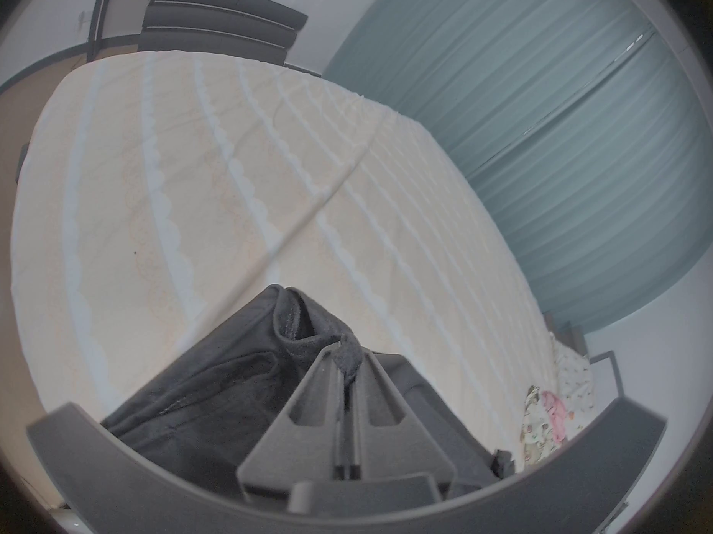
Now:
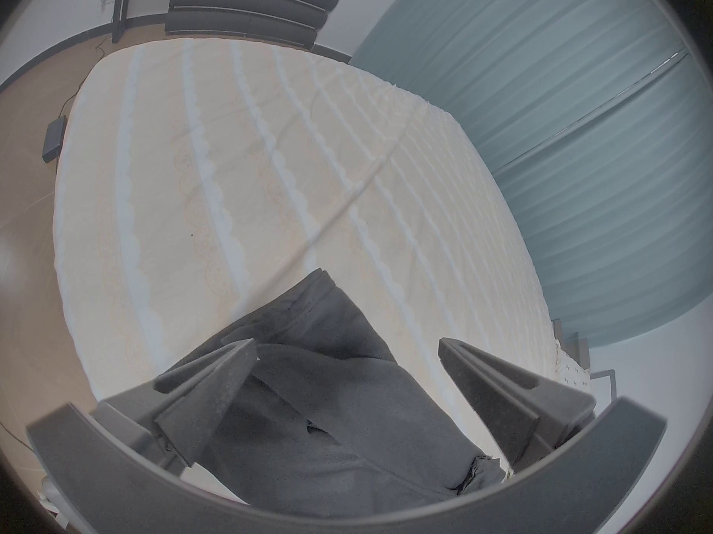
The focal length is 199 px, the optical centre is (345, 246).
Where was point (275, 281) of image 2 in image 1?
[230, 302]
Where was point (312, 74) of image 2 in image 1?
[276, 84]
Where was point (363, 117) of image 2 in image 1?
[330, 125]
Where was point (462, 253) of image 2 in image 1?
[445, 255]
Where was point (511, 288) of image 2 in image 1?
[498, 287]
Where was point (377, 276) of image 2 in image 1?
[353, 288]
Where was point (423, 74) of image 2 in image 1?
[391, 87]
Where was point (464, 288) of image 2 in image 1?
[452, 292]
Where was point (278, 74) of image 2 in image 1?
[240, 85]
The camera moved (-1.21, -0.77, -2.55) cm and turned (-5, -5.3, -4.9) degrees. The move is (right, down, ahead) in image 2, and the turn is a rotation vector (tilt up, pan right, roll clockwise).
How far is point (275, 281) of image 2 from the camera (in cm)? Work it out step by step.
In image 1: (230, 302)
Lens distortion: too large to triangulate
Estimated depth ≈ 15.8 cm
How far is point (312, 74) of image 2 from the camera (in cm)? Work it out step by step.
In image 1: (276, 84)
Lens distortion: too large to triangulate
Estimated depth ≈ 30.3 cm
